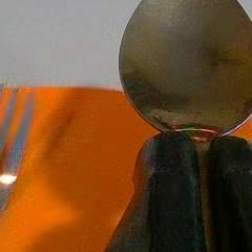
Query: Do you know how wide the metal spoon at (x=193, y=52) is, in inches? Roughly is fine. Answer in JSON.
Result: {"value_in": 2}
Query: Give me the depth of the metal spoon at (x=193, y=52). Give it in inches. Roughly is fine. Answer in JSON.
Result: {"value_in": 5}
